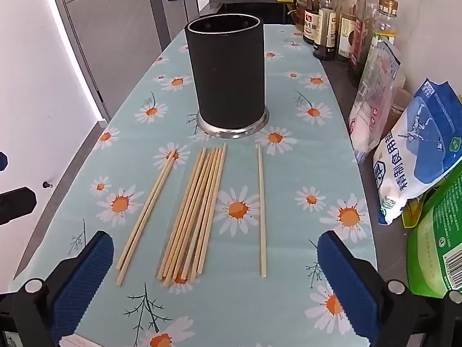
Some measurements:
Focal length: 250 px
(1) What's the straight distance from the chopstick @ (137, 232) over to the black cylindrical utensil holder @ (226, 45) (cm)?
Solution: 25.0 centimeters
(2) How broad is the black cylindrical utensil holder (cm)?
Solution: 9.9 centimeters
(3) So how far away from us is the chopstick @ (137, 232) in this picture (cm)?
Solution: 28.8 centimeters
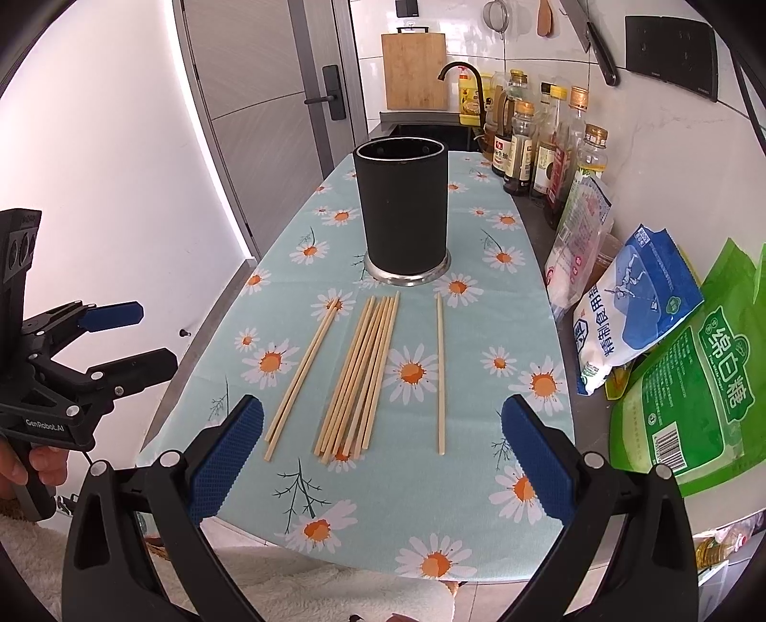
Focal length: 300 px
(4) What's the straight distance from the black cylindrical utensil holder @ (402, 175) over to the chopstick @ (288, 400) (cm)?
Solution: 25.2 centimeters
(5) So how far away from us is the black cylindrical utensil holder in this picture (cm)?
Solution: 26.9 centimeters
